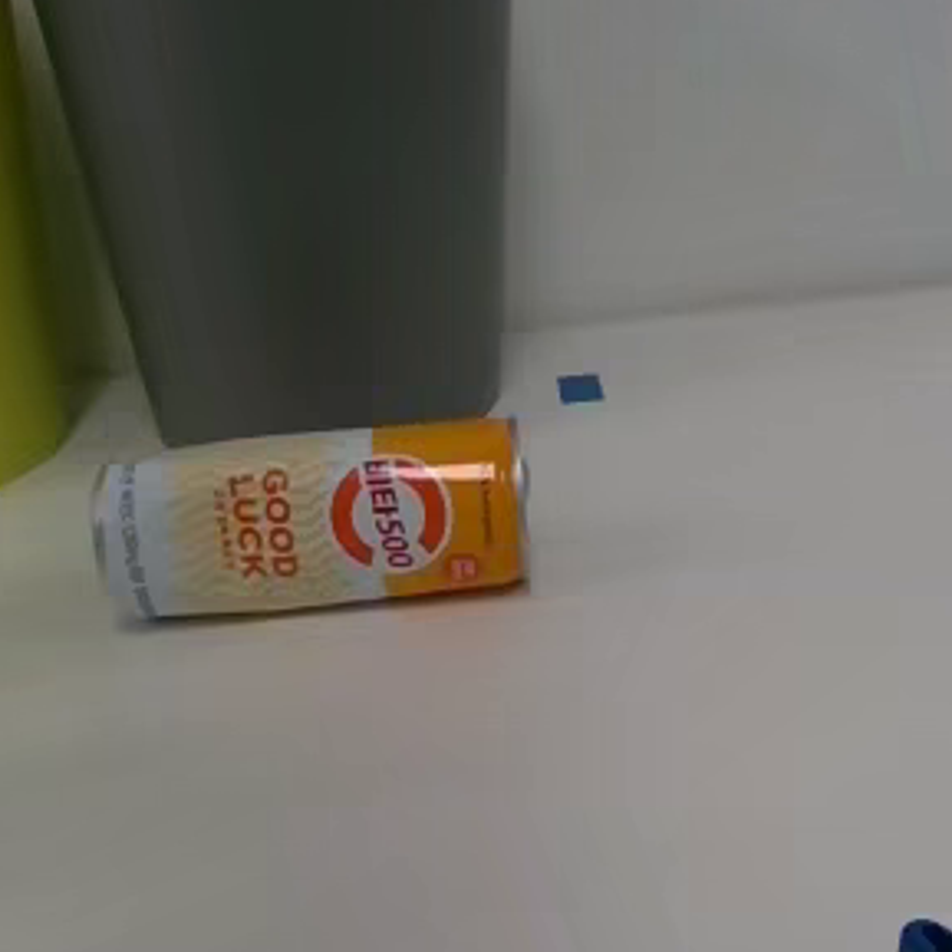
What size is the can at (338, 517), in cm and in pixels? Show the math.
Actual span ~ 12.9 cm
Edges: (97, 540), (520, 500)
Apparent span = sqrt((520 - 97)**2 + (540 - 500)**2) = 425 px
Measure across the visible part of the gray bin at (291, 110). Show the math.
Actual span ~ 16.9 cm
Edges: (77, 148), (507, 105)
Apparent span = sqrt((507 - 77)**2 + (148 - 105)**2) = 432 px
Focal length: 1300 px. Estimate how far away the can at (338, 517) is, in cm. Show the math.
Distance from the camera = focal length * actual span / apparent span = 1300 * 12.9 / 425 = 39.5 cm
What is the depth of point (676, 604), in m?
0.40
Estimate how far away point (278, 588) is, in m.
0.40
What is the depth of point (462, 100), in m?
0.49
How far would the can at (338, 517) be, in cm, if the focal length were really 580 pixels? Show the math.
Distance from the camera = focal length * actual span / apparent span = 580 * 12.9 / 425 = 17.6 cm
